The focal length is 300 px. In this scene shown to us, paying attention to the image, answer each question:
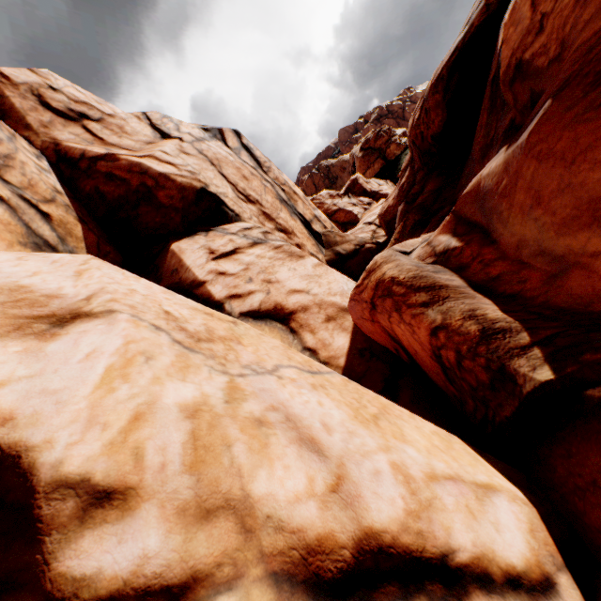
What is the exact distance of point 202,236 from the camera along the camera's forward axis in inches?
461

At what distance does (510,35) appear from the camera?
17.4ft

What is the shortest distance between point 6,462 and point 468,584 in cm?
375

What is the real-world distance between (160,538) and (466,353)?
13.5 ft

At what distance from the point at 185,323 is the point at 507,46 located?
24.4 ft

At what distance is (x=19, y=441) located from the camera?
257cm

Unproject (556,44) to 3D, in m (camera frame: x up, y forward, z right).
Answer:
(3.75, 4.40, 3.75)

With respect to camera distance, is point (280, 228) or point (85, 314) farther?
point (280, 228)

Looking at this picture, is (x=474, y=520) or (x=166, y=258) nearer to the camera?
(x=474, y=520)

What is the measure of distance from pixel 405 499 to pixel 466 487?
77 centimetres

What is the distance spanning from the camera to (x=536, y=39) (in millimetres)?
4754

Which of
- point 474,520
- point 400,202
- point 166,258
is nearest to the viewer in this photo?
point 474,520

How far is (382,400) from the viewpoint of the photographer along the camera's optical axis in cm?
453

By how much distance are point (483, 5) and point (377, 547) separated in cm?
1186

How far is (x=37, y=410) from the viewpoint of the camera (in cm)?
282

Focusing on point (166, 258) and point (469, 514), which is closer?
point (469, 514)

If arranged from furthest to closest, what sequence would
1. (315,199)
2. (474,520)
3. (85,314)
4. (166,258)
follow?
1. (315,199)
2. (166,258)
3. (85,314)
4. (474,520)

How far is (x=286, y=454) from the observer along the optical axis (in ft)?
9.07

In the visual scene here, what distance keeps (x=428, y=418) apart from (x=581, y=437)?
3488 mm

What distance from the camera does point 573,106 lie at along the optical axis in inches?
139

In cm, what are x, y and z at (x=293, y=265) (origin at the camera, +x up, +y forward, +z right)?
(122, 1042, -24)

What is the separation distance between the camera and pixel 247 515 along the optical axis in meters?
2.28

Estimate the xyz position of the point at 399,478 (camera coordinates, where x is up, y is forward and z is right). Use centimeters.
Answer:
(-170, 287, 94)
